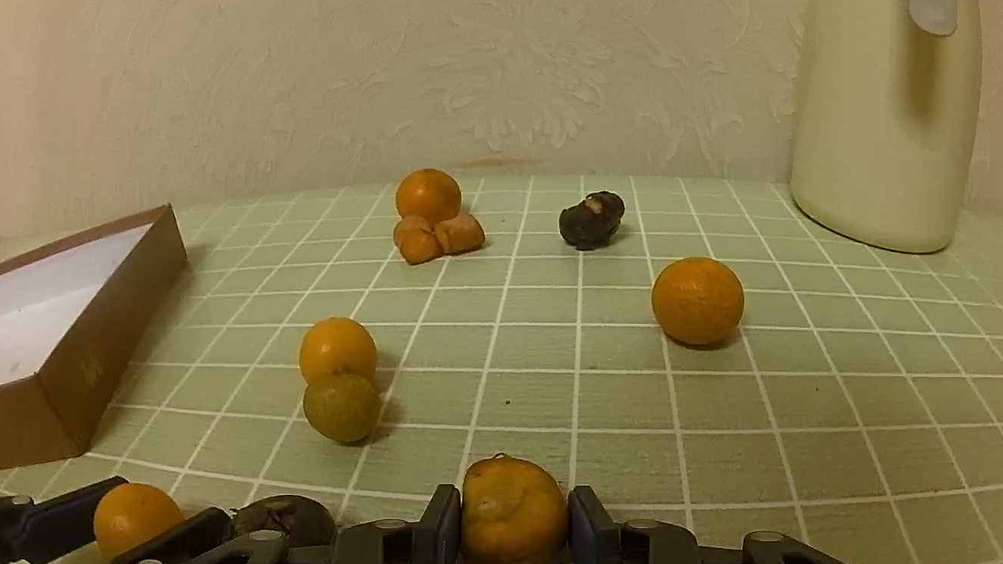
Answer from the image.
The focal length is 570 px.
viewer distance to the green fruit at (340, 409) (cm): 19
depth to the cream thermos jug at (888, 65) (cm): 24
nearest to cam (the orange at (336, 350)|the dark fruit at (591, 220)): orange
